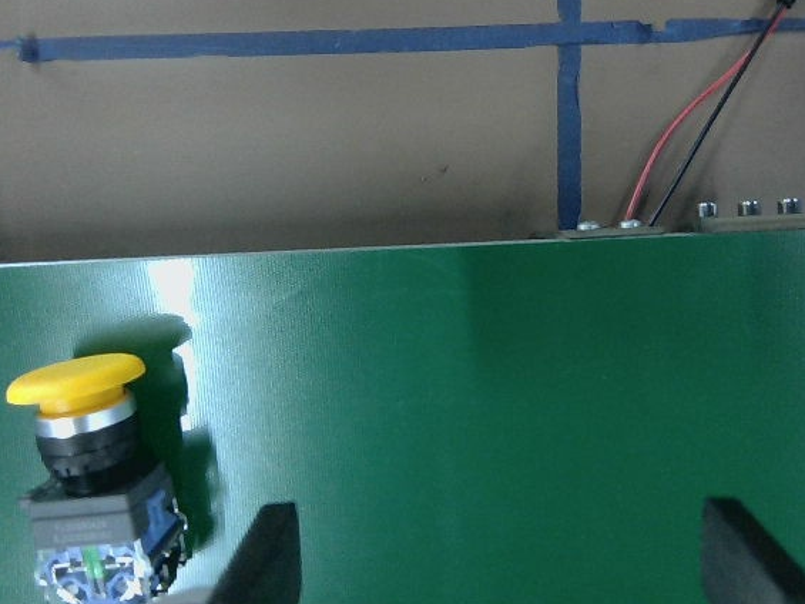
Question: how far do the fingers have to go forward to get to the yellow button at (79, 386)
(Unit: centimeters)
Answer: 5.3

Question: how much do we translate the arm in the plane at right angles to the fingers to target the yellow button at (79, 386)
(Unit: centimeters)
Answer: 13.0 left / 1.6 up

